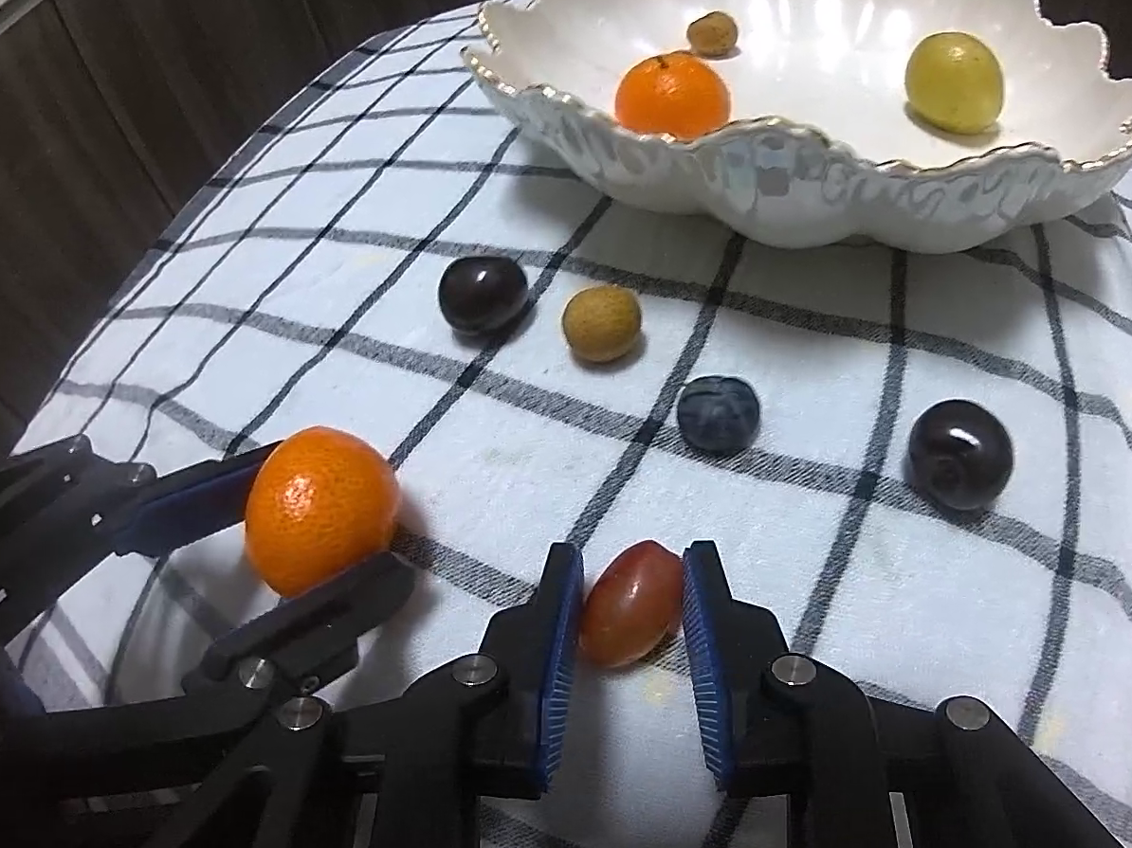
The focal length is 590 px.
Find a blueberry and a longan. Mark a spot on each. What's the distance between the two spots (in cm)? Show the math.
Blueberry: at (719, 415), depth: about 14.5 cm
Longan: at (602, 323), depth: about 16.2 cm
Offset in the image plane: about 3.9 cm
Depth offset = 16.2 - 14.5 = 1.7 cm
Distance = sqrt(offset in the image plane^2 + depth offset^2) = sqrt(3.9^2 + 1.7^2) = 4.3 cm
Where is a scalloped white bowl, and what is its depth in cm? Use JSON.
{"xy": [813, 205], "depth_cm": 13.6}
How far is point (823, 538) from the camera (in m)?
0.134
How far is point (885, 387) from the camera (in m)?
0.156
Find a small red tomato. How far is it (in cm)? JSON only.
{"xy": [630, 604], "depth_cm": 11.3}
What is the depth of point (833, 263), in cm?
18.7
